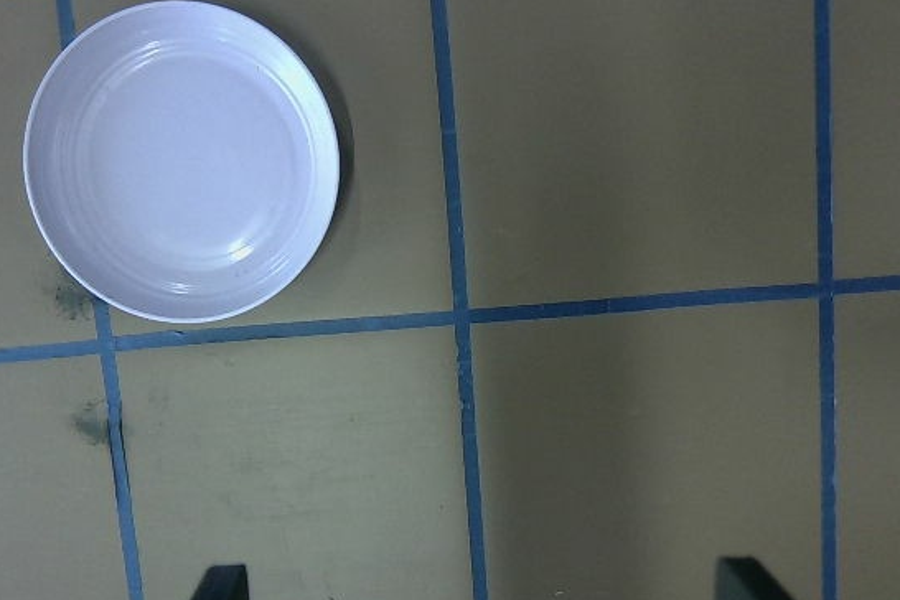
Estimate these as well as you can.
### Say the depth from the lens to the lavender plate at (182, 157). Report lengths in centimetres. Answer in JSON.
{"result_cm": 49.6}

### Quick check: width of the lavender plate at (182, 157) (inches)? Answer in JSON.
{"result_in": 7.8}

